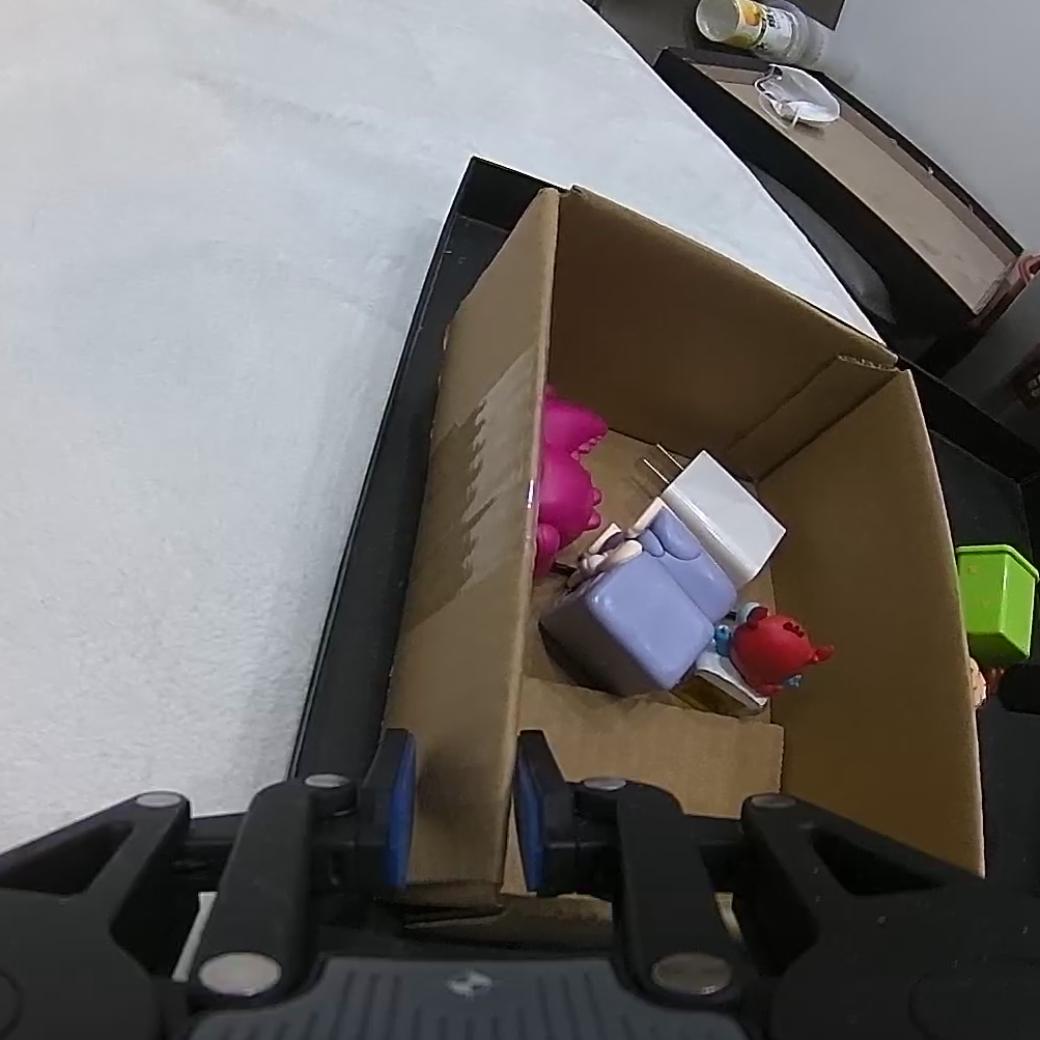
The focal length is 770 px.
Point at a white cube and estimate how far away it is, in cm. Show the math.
Position in the image: (730, 511)
Endpoints: (678, 476), (766, 564)
Size in the image = √((766 − 678)² + (564 − 476)²) = 124 px
Real size ≈ 4.6 cm
Distance = focal length × real size / size in the image = 770 × 4.6 / 124 = 28.6 cm
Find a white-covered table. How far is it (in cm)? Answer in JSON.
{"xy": [8, 339], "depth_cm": 24.2}
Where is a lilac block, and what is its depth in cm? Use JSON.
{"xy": [631, 615], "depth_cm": 22.1}
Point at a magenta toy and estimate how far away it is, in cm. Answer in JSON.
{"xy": [564, 485], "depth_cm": 23.4}
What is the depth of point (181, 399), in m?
0.26
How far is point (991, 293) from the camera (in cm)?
53.2
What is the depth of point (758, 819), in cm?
8.8
